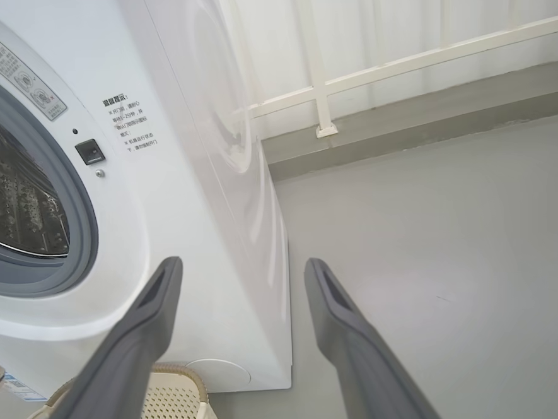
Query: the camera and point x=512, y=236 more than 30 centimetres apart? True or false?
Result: True.
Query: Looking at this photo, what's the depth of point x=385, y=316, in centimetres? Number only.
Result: 59.5
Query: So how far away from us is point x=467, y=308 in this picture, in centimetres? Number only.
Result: 57.4
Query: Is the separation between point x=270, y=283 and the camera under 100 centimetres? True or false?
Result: True.
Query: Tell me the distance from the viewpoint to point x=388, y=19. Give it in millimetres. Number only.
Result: 1093
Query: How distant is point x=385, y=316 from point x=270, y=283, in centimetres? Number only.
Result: 25.2
